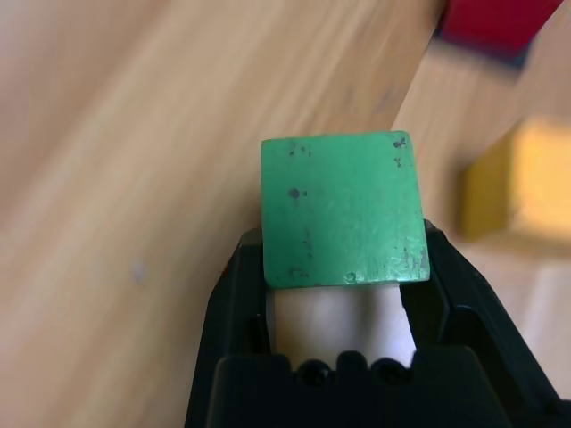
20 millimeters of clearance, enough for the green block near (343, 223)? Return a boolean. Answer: False
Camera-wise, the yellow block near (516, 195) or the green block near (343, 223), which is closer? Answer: The green block, I think.
